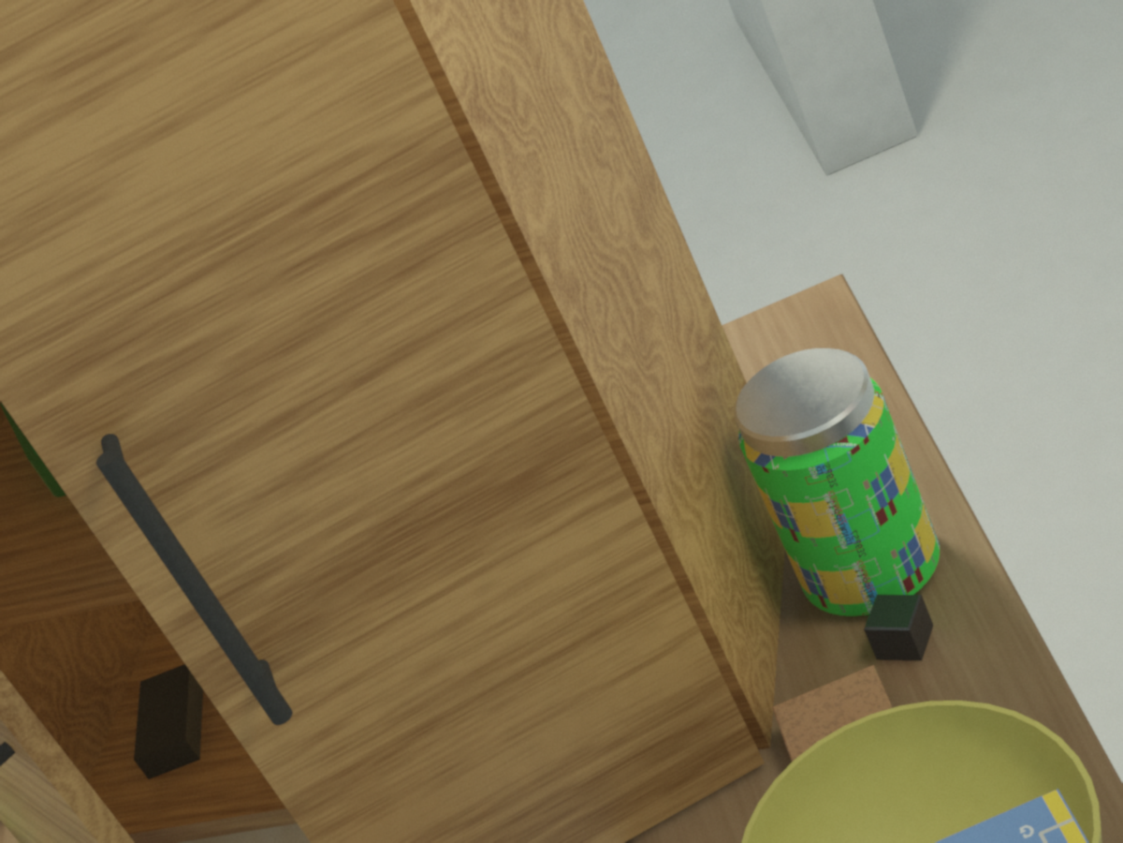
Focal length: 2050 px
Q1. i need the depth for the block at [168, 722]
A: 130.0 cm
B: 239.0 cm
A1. A

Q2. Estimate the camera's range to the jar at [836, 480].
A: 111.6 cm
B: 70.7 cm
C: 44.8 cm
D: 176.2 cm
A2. A

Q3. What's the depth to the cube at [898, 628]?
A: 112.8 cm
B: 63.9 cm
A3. A

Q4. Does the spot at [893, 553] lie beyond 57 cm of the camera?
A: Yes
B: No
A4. A

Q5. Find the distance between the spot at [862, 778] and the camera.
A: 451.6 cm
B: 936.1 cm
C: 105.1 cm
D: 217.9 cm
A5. C

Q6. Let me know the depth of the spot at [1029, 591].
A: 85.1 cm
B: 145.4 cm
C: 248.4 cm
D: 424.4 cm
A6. C

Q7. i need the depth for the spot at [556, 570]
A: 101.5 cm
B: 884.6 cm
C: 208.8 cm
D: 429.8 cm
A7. A

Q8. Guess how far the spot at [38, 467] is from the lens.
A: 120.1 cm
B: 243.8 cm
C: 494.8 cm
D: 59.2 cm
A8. A

